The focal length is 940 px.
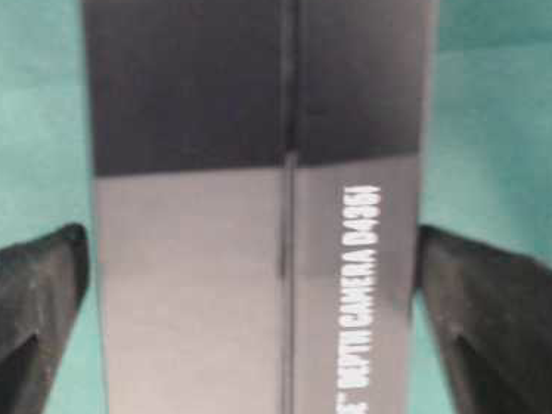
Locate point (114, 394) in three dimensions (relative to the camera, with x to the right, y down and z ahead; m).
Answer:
(-0.027, 0.031, 0.156)

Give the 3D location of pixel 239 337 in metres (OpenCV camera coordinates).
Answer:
(-0.006, 0.021, 0.154)

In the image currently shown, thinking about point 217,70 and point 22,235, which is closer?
point 217,70

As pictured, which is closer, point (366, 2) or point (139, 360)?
point (366, 2)

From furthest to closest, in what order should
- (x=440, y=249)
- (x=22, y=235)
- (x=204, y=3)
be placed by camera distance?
(x=22, y=235) → (x=440, y=249) → (x=204, y=3)

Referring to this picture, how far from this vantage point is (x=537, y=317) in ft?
0.379

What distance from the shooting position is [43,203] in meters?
0.238

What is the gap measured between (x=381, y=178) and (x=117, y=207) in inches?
1.60

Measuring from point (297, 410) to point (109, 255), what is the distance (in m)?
0.043

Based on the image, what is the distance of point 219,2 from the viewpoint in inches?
5.17

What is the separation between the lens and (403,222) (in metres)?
0.149

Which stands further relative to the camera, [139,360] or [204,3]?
[139,360]

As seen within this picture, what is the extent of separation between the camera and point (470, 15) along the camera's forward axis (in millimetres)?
234

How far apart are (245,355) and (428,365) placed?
13.1 centimetres

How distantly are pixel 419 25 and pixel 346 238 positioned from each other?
3.5 centimetres

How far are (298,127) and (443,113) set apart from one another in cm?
11.2

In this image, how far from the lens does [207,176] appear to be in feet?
0.465

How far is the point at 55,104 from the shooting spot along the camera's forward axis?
0.228 meters

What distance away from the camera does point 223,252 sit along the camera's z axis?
0.147 metres

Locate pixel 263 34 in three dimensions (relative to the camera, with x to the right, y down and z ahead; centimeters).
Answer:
(-0.2, -2.4, 13.4)

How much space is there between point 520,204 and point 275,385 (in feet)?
0.406

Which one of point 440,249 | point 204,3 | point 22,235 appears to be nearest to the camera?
point 204,3

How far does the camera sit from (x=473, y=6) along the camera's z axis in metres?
0.233
